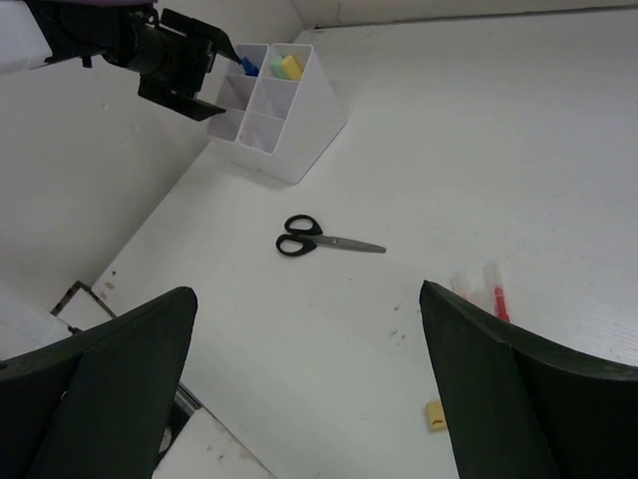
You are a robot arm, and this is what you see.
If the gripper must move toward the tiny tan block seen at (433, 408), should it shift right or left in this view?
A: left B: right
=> B
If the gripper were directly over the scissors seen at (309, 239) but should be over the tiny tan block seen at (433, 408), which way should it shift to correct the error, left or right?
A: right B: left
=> A
